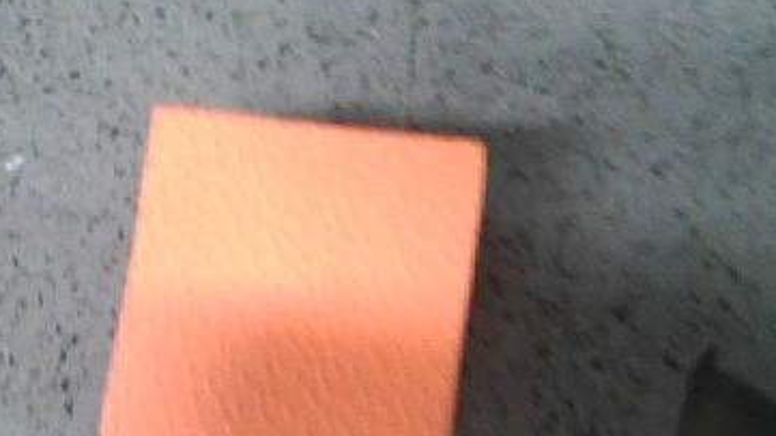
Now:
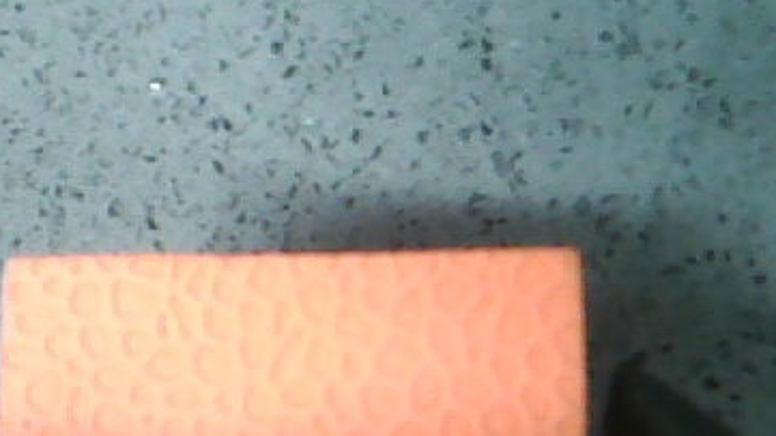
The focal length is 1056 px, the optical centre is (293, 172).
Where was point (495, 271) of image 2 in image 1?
moved
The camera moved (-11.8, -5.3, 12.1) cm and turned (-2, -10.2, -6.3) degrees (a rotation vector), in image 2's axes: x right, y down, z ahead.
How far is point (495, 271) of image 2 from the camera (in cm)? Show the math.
In image 1: it moved, so can't triangulate
Depth ≈ 9.2 cm
